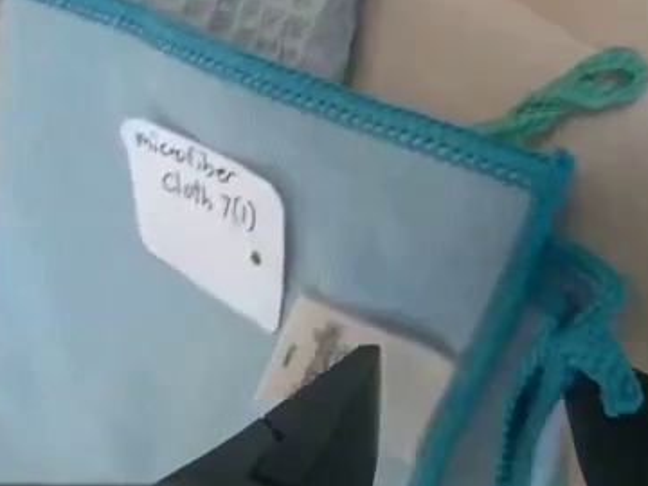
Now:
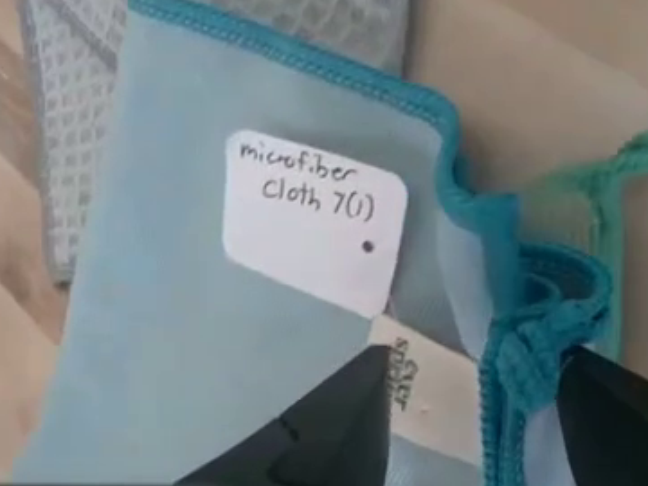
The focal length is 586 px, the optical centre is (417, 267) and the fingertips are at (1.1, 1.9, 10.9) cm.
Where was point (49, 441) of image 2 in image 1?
out of view
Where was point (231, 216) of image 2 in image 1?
[140, 206]
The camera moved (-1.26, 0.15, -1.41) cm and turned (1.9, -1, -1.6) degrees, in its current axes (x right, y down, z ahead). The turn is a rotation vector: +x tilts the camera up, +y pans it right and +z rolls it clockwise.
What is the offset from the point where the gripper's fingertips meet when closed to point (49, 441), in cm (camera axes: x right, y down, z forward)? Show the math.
In image 1: out of view, so can't triangulate
Depth by eye ~ 20.1 cm
Right of the camera ~ -12.8 cm
Down from the camera ~ 6.1 cm
From the fingertips = (right, down, depth) - fingertips = (-12.8, 6.1, 20.1) - (1.1, 1.9, 10.9) = (-13.9, 4.2, 9.2) cm
Would closing now pinch that exact spot? no
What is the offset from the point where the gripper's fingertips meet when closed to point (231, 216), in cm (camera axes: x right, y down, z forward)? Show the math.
In image 1: (140, 206)
Lens distortion: small
Corrected for the turn = (140, 206) rotated by (-1.9, 1, 1.6) degrees = (155, 219)
Shift in x = 155 - 231 = -76 px
Pixels from centre = 155 - 417 = -262 px
Depth = (focal length * move right - pixels from centre * move ahead) / shift = (586 * (-1.26) - (-262) * (-1.41)) / (-76) = (-738.36 - 369.42) / (-76) = -1107.78 / (-76) = 14.6 cm
Right of the camera = (x - centre x) * depth / focal length = (231 - 417) * 14.6 / 586 = -4.6 cm
Down from the camera = (y - centre y) * depth / focal length = (216 - 267) * 14.6 / 586 = -1.3 cm
From the fingertips = (right, down, depth) - fingertips = (-4.6, -1.3, 14.6) - (1.1, 1.9, 10.9) = (-5.7, -3.2, 3.7) cm
Would closing now pinch that exact spot? no
